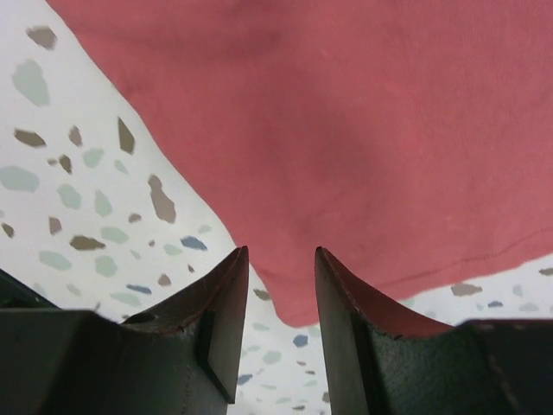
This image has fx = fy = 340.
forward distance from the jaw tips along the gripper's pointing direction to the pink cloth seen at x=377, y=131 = 5.6 centimeters
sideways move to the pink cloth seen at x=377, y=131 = Right: 4.8 centimeters
